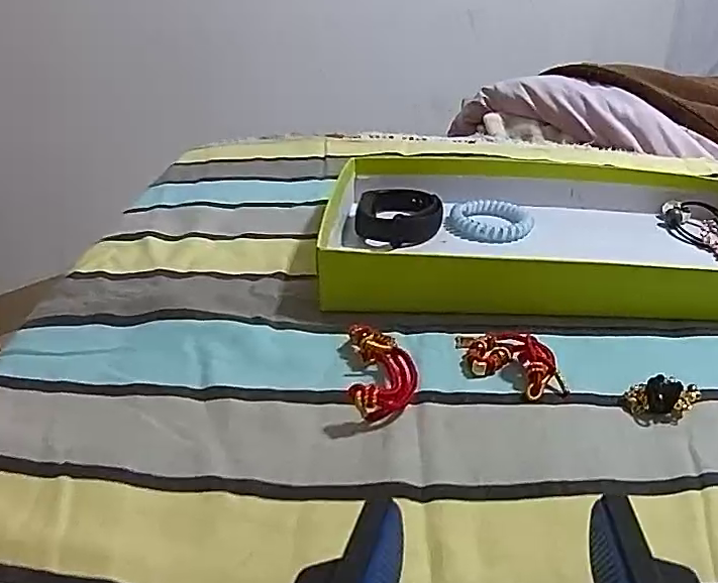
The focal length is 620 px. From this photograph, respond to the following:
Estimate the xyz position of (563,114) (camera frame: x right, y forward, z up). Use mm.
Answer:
(258, 756, 236)

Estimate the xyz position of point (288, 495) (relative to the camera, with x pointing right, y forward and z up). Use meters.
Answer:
(-0.027, 0.213, -0.072)

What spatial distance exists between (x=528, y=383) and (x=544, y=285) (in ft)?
0.19

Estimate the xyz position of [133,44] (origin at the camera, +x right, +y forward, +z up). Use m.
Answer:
(-0.487, 1.166, 0.511)

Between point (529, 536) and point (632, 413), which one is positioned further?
point (632, 413)

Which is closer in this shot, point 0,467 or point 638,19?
point 0,467

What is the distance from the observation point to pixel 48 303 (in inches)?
13.25

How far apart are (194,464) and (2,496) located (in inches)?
3.37

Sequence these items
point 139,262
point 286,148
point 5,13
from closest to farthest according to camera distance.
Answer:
point 139,262 → point 286,148 → point 5,13

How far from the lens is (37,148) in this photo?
3.851ft

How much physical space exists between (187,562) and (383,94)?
139.8 centimetres

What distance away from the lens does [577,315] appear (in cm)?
30.3

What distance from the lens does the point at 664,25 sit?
1710mm

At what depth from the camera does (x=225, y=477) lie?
0.22m

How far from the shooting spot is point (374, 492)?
212mm

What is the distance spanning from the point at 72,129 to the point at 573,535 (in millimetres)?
1290

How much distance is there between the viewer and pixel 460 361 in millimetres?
275

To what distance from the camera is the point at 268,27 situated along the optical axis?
1271 mm

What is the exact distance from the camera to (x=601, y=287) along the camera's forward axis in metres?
0.29

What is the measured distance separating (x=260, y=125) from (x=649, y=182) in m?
1.10

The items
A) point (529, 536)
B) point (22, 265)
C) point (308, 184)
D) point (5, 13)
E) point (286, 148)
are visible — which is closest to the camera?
point (529, 536)

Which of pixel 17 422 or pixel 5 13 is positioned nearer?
pixel 17 422

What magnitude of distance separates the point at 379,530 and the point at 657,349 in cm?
22.4
